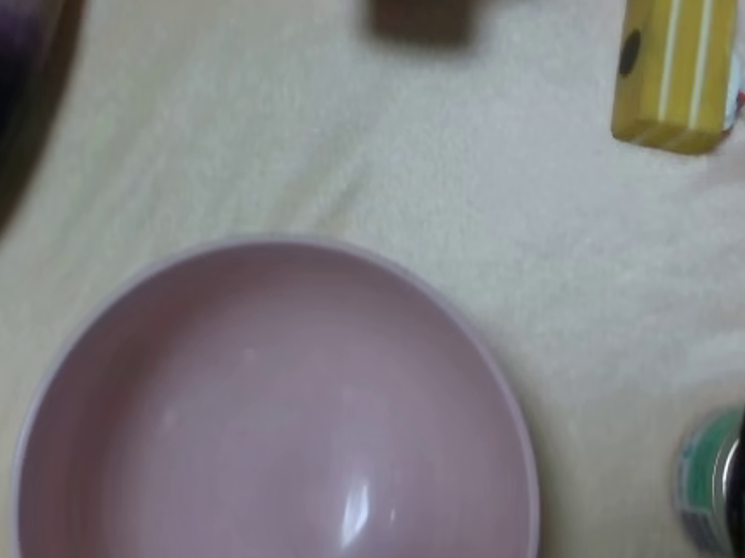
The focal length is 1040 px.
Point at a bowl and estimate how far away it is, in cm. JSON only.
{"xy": [277, 435], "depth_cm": 36.1}
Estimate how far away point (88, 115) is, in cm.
39.4
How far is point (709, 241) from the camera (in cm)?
40.1
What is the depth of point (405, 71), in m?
0.41
